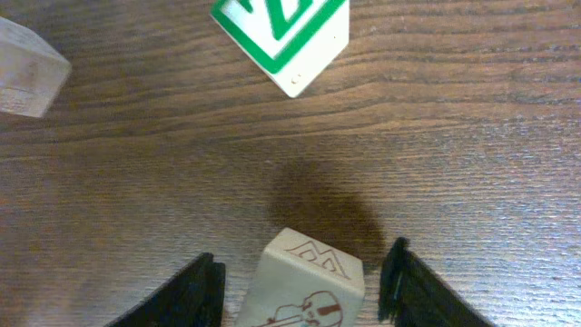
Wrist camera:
How far into the scene is the spot at (154, 112), counting from the camera?
(A) 23.1 centimetres (B) 12.8 centimetres
(B) 12.8 centimetres
The spot at (80, 111) — depth?
(A) 6.4 centimetres (B) 13.5 centimetres
(B) 13.5 centimetres
Determine whether the spot at (78, 311) is located at a distance greater than 30 centimetres from the camera.
(A) Yes (B) No
(B) No
Work out how far the spot at (451, 202) is from the camera's viewpoint.
(A) 5.6 centimetres (B) 10.4 centimetres (C) 3.0 centimetres (D) 19.3 centimetres
(B) 10.4 centimetres
